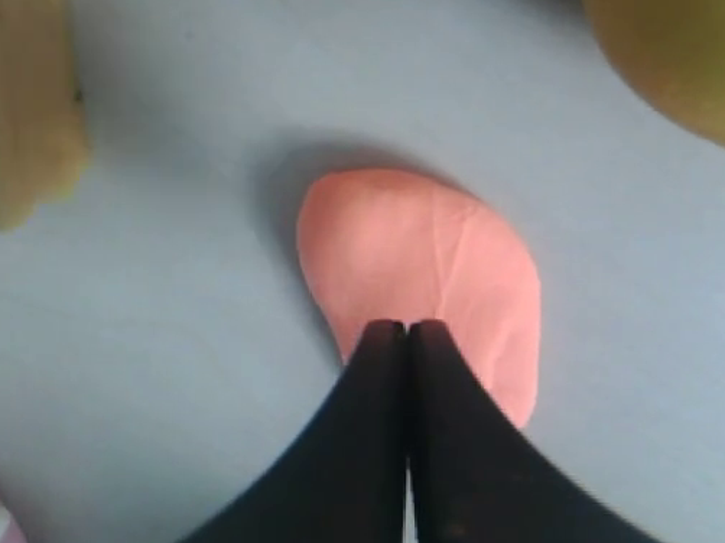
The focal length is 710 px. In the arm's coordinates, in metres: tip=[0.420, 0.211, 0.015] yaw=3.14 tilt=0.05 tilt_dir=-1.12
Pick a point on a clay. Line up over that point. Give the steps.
Clay: at (397, 246)
Where the gripper would land: (409, 302)
Error right in the picture ≈ -0.003 m
Error up in the picture ≈ 0.012 m
Picture right, in the arm's axes = (cos(yaw), sin(yaw)) = (cos(3.14), sin(3.14)) = (-1.000, 0.002)
Picture up, in the arm's axes = (-sin(yaw), cos(yaw)) = (-0.002, -1.000)
Move = error right × picture right + error up × picture up = -0.003 × (-1.000, 0.002) + 0.012 × (-0.002, -1.000) = (0.003, -0.012) m
Target = tip + move = (0.420, 0.211) + (0.003, -0.012) = (0.423, 0.199) m
Distance to move = √(0.003² + (-0.012)²) = 0.012 m
Lined up before the move (within 0.02 m)? 0.012 < 0.02, so yes
